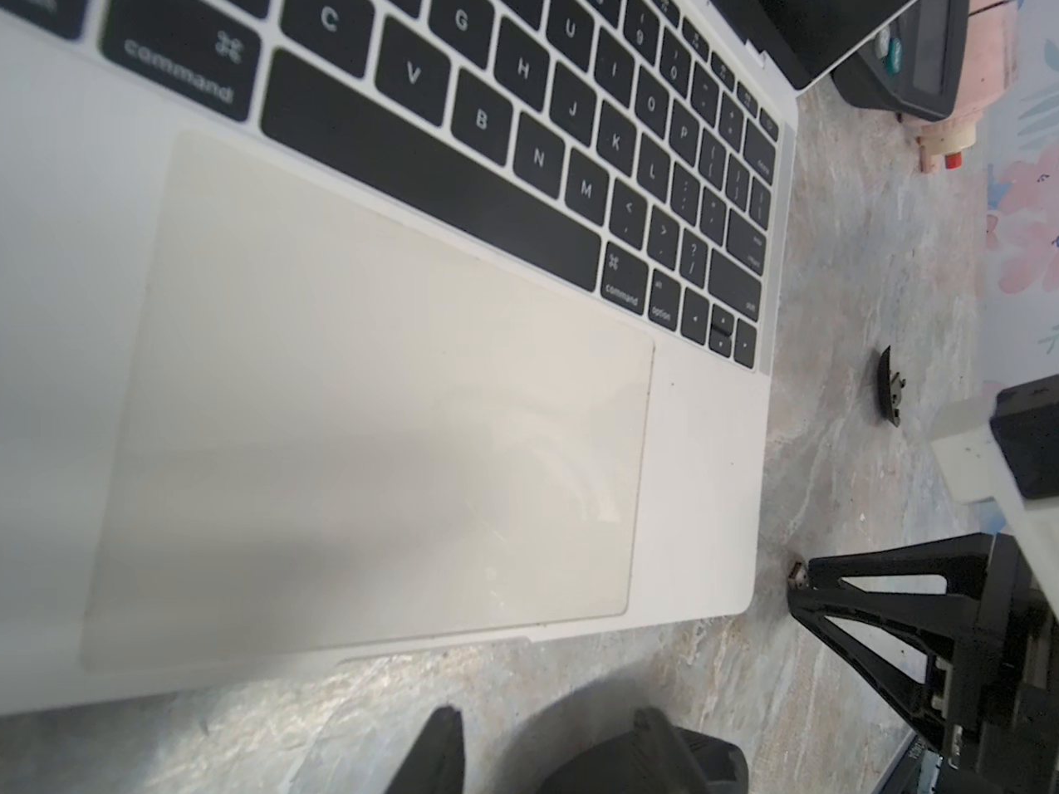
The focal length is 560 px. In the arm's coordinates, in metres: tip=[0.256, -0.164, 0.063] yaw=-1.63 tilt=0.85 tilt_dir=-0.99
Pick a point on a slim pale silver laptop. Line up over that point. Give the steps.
Slim pale silver laptop: at (369, 422)
Spot straight below the gripper: (415, 643)
Error right in the picture ≈ -0.012 m
Error up in the picture ≈ 0.048 m
Picture right, in the arm's axes = (cos(yaw), sin(yaw)) = (cos(-1.63), sin(-1.63)) = (-0.059, -0.998)
Picture up, in the arm's axes = (-sin(yaw), cos(yaw)) = (0.998, -0.059)
Move = error right * picture right + error up * picture up = -0.012 * (-0.059, -0.998) + 0.048 * (0.998, -0.059) = (0.049, 0.009) m
Target = tip + move = (0.256, -0.164) + (0.049, 0.009) = (0.305, -0.155) m
Length of the move = sqrt(0.049^2 + 0.009^2) = 0.050 m
Lined up before the move (within 0.02 m)? 0.050 >= 0.02, so no
